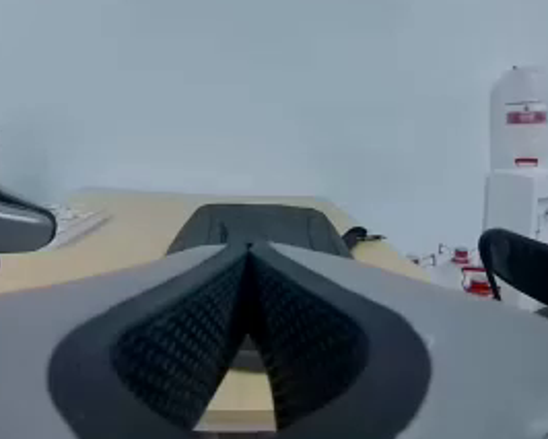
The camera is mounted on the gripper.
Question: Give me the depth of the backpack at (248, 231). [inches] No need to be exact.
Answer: Close to 27 in.

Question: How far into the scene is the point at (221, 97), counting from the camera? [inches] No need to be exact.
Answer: Close to 43 in.

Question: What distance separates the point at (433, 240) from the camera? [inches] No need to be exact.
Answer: 56 in from the camera.

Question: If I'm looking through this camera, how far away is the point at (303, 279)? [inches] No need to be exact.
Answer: 4 in.

